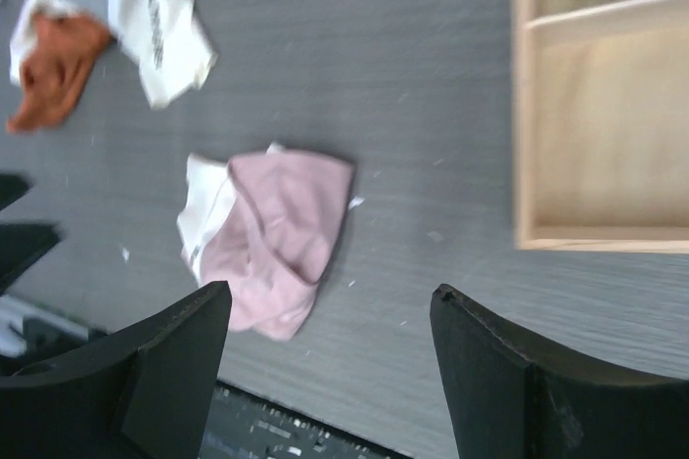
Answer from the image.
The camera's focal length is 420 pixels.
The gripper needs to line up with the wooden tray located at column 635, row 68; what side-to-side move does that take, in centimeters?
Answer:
Right by 16.5 cm
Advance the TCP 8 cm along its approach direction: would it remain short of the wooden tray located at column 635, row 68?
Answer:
Yes
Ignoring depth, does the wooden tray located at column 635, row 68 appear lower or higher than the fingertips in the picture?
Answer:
Higher
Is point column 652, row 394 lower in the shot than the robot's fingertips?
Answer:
Yes
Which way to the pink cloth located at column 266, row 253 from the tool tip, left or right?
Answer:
Left
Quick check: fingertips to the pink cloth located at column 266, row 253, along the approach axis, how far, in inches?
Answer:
Approximately 4.3 in
